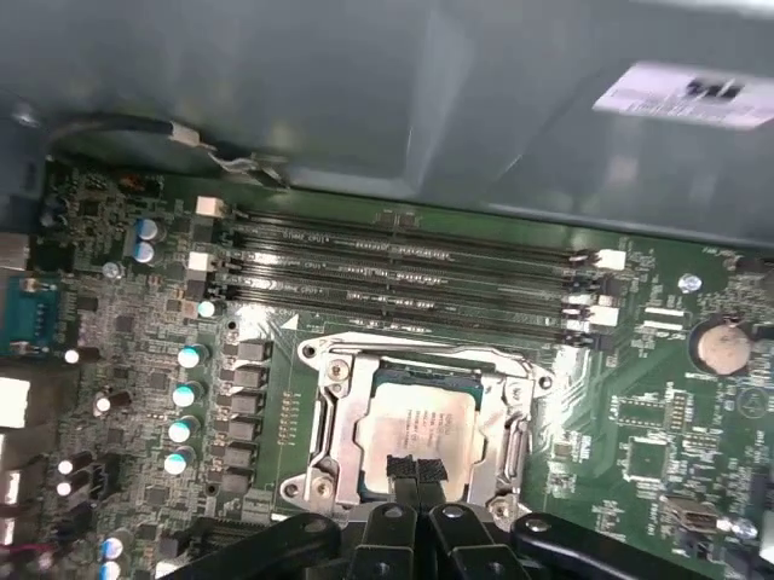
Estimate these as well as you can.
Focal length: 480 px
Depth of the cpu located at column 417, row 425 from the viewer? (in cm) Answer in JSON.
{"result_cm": 18.5}

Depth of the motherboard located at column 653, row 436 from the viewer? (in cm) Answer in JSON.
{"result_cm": 19.3}

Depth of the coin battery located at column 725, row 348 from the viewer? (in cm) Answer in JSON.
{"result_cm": 18.7}

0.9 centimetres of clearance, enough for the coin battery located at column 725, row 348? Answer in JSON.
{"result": false}

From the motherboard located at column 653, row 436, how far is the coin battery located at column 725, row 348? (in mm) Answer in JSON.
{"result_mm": 45}

